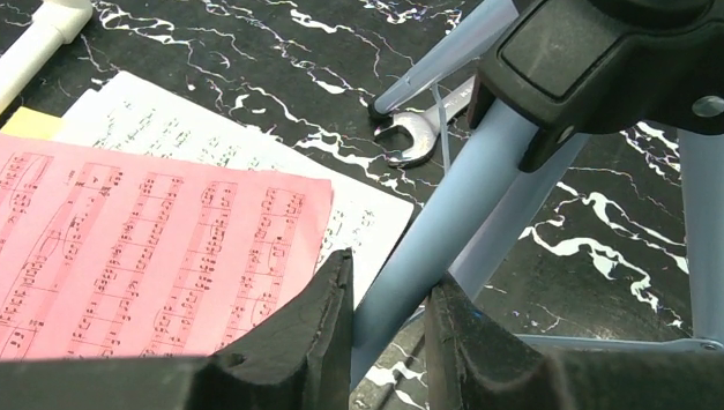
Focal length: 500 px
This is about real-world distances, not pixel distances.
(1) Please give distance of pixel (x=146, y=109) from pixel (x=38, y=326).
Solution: 188 mm.
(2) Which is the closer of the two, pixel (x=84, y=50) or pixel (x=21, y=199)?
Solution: Pixel (x=21, y=199).
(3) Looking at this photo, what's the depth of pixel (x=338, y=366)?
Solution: 102 mm.
